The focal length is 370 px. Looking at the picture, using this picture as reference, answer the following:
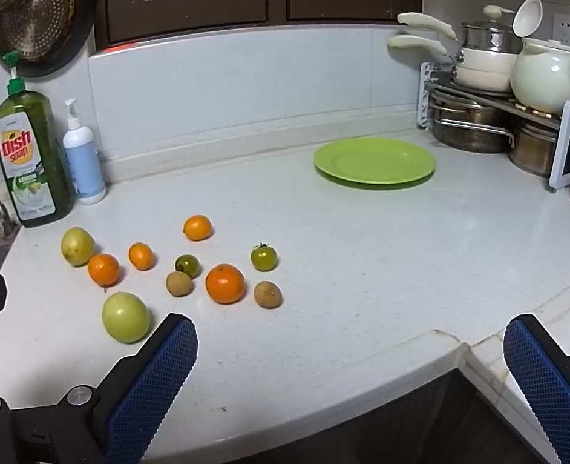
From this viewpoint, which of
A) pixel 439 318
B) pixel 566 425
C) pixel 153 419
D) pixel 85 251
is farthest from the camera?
pixel 85 251

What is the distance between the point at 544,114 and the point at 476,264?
0.346 metres

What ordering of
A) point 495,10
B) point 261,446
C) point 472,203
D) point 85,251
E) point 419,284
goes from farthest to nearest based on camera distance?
point 495,10 → point 472,203 → point 85,251 → point 419,284 → point 261,446

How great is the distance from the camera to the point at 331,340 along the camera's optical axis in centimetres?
33.4

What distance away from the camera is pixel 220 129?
0.729 meters

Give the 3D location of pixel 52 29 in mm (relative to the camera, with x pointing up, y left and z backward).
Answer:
(327, 422, -484)

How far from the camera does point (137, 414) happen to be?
79 millimetres

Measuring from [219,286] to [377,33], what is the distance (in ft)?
2.133

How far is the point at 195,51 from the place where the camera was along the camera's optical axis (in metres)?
0.633

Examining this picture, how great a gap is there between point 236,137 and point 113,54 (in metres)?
0.301

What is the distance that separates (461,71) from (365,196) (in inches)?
15.15

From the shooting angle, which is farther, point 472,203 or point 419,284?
point 472,203

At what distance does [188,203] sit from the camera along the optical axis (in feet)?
1.950

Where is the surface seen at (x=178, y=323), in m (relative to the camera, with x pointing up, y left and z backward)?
(-0.027, 0.032, -0.106)

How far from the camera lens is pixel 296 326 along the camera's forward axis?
0.355m

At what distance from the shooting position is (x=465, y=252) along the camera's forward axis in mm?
423

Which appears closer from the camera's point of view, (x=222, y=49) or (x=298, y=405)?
(x=298, y=405)

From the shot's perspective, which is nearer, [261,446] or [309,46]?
[261,446]

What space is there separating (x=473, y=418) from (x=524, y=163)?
515mm

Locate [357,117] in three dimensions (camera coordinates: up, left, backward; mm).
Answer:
(254, -157, -793)

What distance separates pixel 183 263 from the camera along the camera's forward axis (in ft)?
1.369

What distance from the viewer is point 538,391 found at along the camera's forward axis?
0.074 metres

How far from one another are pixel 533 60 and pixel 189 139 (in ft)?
2.177
